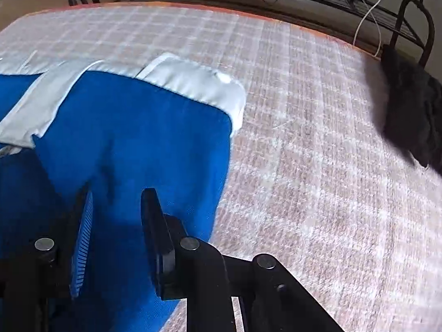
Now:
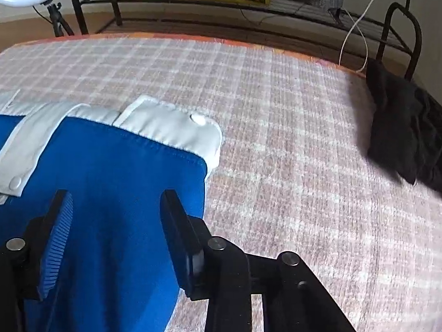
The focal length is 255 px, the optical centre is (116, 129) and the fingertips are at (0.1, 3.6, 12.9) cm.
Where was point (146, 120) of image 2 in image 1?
[170, 75]
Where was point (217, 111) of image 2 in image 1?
[237, 77]
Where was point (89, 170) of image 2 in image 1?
[112, 120]
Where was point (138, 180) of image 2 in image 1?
[163, 132]
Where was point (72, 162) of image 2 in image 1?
[93, 113]
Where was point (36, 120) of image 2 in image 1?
[54, 75]
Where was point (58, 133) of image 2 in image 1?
[78, 85]
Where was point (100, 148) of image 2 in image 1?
[123, 99]
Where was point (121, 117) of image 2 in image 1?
[144, 71]
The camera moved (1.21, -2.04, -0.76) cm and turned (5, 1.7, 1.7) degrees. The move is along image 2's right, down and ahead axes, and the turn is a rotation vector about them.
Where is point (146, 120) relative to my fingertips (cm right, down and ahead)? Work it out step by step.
Match in image 1: (170, 75)
Lens distortion: too large to triangulate
Estimated depth: about 21.5 cm
Right of the camera = (x - centre x) * depth / focal length = (146 - 116) * 21.5 / 255 = 2.5 cm
Down from the camera = (y - centre y) * depth / focal length = (120 - 129) * 21.5 / 255 = -0.8 cm
From the fingertips = (right, down, depth) - fingertips = (2.5, -0.8, 21.5) - (0.1, 3.6, 12.9) = (2.4, -4.4, 8.6) cm
Would the fingertips close on that exact spot? no
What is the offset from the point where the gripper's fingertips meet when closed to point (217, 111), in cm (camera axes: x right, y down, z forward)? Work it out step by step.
Match in image 1: (237, 77)
Lens distortion: too large to triangulate
Estimated depth: about 29.0 cm
Right of the camera: about 12.2 cm
Down from the camera: about -2.1 cm
From the fingertips = (right, down, depth) - fingertips = (12.2, -2.1, 29.0) - (0.1, 3.6, 12.9) = (12.1, -5.7, 16.1) cm
Would the fingertips close on that exact spot? no
